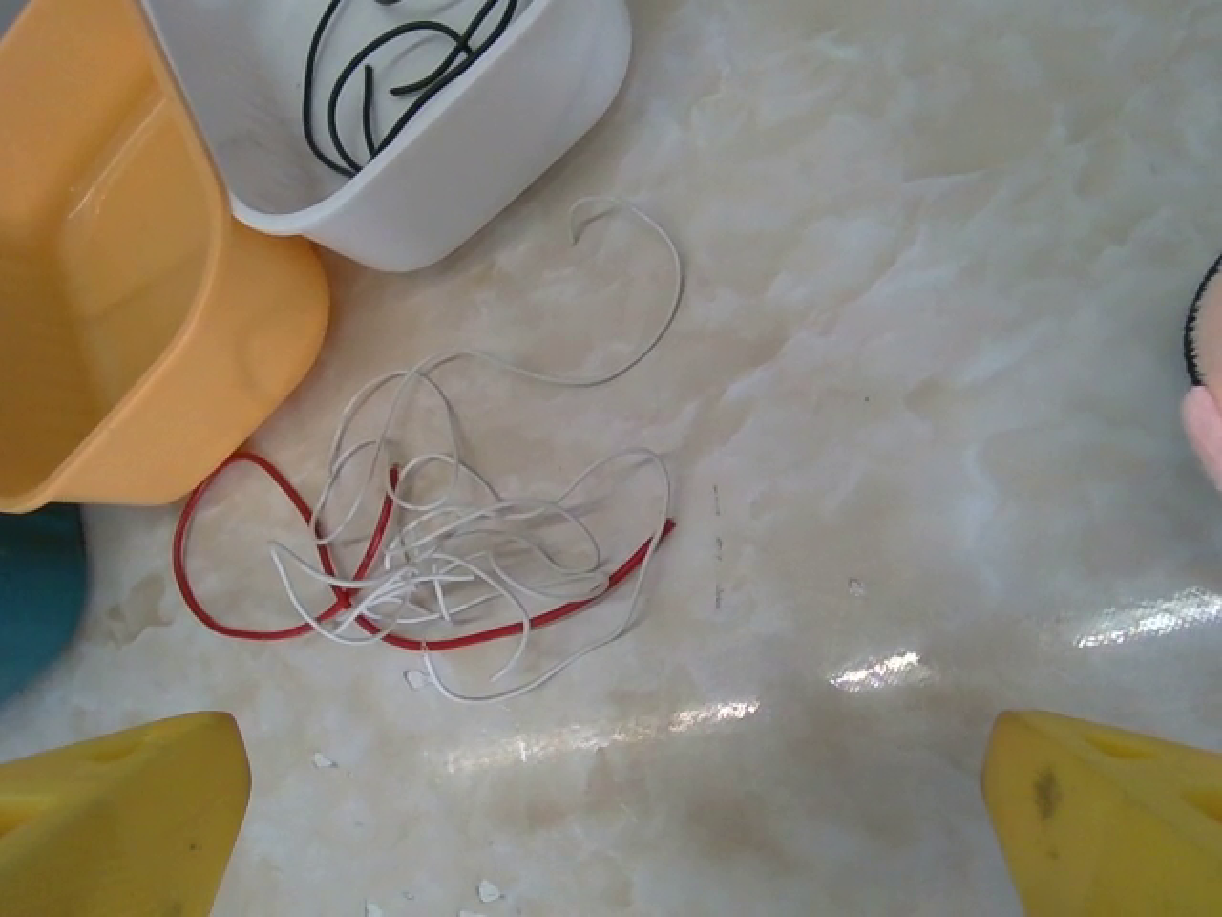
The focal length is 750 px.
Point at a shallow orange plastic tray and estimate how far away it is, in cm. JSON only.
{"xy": [159, 323], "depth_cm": 36.3}
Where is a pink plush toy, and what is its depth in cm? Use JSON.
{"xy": [1203, 333], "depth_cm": 13.7}
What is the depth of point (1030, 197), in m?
0.213
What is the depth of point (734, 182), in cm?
25.3
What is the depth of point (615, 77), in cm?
26.6
